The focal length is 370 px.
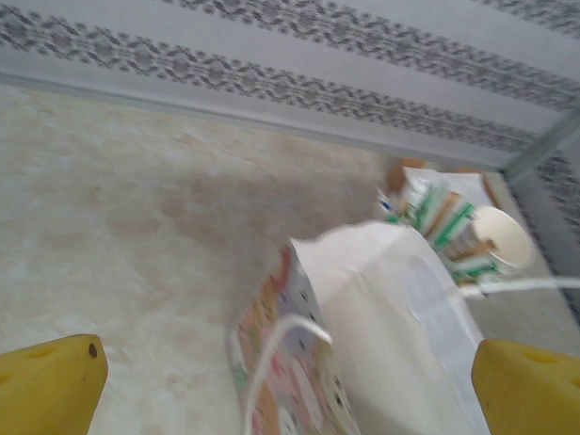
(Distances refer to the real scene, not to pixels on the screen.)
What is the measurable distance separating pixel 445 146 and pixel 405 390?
679 millimetres

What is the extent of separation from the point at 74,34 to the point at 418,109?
62.9cm

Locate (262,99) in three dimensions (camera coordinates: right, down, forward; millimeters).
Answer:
(-52, -222, 696)

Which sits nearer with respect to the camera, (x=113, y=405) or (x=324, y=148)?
(x=113, y=405)

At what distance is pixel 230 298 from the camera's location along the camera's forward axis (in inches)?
19.79

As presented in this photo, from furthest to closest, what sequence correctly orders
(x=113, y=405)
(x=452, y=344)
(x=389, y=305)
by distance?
(x=113, y=405), (x=389, y=305), (x=452, y=344)

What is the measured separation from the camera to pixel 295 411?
0.288 meters

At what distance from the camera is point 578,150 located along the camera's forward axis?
2.639 ft

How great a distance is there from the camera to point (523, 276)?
730 mm

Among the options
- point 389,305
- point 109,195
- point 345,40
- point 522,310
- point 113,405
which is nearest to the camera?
point 389,305

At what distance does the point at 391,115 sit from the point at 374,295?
0.514 m

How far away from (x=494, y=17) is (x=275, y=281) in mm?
609

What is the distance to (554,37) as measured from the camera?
649 millimetres

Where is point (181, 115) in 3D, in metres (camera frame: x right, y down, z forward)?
(-0.194, -0.182, 0.658)

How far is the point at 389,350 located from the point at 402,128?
57.7cm

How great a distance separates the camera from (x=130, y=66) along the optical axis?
24.01 inches

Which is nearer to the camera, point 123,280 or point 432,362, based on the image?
point 432,362

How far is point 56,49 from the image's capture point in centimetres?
57.2

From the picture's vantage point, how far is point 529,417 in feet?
0.243

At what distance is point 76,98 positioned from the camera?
23.69 inches

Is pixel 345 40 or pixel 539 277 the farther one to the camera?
pixel 539 277

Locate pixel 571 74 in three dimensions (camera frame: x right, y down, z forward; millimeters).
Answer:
(548, -278, 722)

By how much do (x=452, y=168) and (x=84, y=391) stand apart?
91.1 cm
